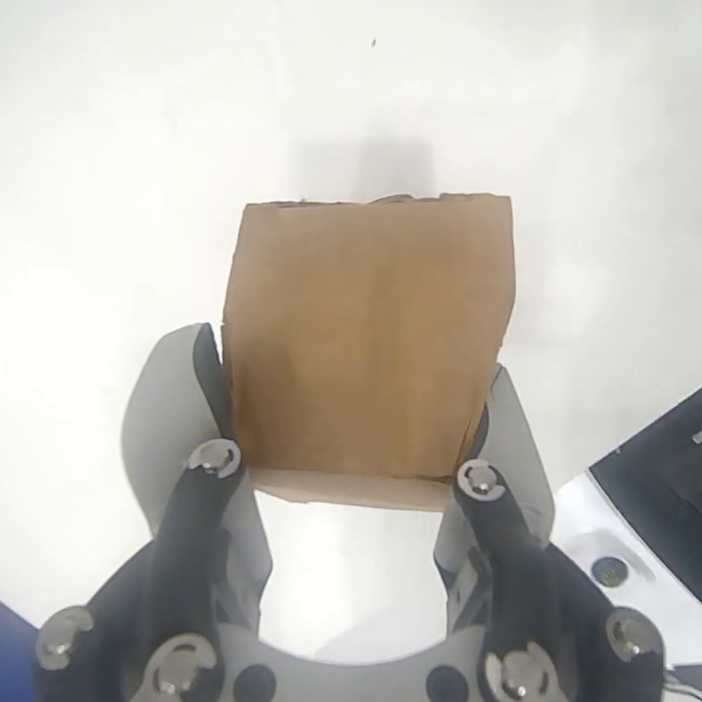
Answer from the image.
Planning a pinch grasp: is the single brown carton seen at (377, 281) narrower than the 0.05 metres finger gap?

no

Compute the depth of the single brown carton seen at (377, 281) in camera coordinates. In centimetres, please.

11.3 centimetres

